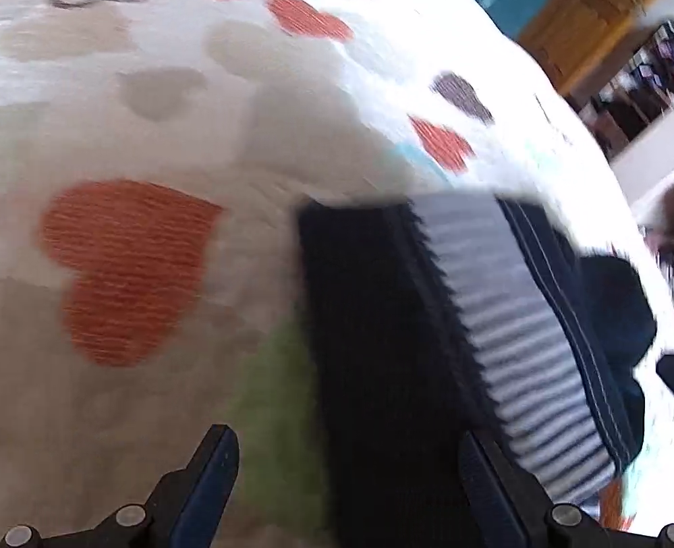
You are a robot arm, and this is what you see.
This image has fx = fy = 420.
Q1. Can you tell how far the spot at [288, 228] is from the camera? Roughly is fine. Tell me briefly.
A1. Around 8 in.

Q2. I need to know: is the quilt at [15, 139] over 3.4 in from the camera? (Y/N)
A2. Y

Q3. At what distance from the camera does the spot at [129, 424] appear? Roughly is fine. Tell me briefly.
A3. Close to 5 in.

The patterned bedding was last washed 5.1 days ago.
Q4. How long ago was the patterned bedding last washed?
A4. The patterned bedding was last washed 5.1 days ago.

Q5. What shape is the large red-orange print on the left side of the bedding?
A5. A heart

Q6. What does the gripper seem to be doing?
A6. It seems to be handling a piece of dark clothing on a bed.

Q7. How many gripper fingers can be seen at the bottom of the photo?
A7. Two

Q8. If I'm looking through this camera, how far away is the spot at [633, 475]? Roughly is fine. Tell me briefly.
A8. About 8 in from the camera.

